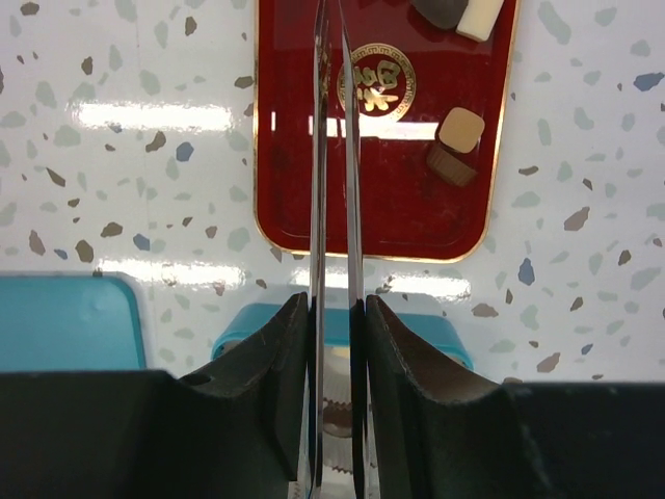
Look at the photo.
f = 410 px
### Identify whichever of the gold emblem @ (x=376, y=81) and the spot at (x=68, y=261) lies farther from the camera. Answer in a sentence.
The spot at (x=68, y=261) lies farther out.

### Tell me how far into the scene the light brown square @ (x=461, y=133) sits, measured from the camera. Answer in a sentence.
It's 28.1 centimeters away.

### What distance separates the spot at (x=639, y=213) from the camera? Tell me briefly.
30.1 centimeters or so.

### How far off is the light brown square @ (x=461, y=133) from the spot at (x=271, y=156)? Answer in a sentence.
They're about 13.6 centimeters apart.

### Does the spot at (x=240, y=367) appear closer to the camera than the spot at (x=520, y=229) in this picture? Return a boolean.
True

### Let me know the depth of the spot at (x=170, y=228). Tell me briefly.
32.1 centimeters.

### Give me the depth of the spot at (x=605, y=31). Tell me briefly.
27.3 centimeters or so.

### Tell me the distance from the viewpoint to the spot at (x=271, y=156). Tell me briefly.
Close to 30.0 centimeters.

